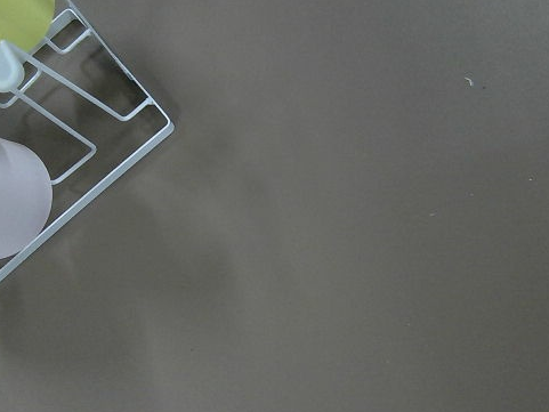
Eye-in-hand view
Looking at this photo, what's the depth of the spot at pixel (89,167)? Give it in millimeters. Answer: It's 407 millimeters away.
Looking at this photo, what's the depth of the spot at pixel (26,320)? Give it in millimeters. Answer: It's 389 millimeters away.
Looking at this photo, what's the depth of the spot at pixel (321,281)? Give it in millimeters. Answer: It's 387 millimeters away.
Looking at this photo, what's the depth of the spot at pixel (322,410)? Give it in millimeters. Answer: It's 371 millimeters away.
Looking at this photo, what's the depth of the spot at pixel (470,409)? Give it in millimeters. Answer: It's 368 millimeters away.
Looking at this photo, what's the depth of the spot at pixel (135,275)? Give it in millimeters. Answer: It's 392 millimeters away.
